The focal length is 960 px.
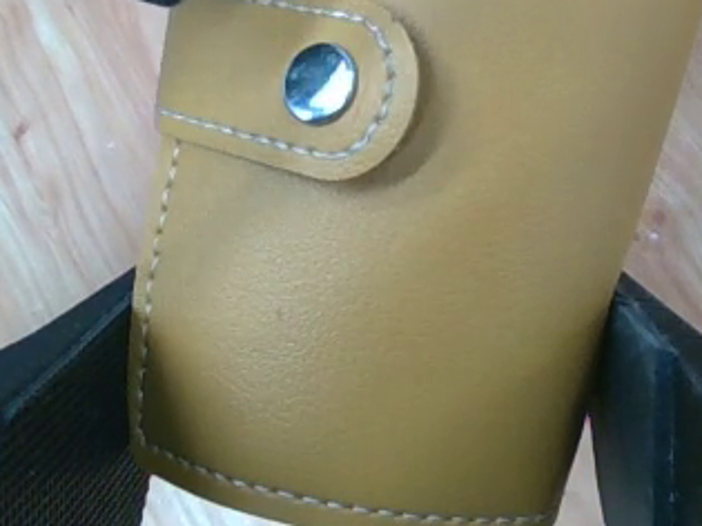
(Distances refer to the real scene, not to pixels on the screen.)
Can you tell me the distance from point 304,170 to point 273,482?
0.038 meters

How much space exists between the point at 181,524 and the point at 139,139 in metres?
0.156

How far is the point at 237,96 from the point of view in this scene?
111 mm

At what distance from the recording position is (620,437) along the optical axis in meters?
0.122

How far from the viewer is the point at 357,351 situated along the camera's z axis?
0.113 meters

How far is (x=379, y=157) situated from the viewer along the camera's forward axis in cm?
10.4

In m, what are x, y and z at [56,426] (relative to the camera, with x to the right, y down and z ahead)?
(-0.030, 0.017, 0.103)

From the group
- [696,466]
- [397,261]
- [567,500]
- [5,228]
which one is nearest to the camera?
[696,466]

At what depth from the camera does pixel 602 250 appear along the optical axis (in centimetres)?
12.0

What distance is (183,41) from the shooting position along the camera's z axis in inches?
4.54

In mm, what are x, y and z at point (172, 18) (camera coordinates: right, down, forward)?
(-22, -30, 117)

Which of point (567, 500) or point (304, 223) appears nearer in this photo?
point (304, 223)

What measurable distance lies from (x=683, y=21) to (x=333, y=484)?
0.071 m

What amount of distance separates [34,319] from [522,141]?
33.0cm

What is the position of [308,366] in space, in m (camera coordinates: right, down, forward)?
(-0.005, 0.012, 0.114)

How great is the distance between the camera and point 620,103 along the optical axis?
0.113 m

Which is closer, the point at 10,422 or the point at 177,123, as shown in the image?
the point at 10,422

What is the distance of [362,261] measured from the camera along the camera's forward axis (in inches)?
4.35

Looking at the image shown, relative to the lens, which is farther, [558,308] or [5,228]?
[5,228]

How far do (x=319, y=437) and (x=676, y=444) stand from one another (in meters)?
0.041

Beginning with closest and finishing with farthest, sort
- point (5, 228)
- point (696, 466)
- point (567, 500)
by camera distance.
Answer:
point (696, 466), point (567, 500), point (5, 228)

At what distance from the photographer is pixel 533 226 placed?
113 millimetres

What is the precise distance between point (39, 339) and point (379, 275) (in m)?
0.040
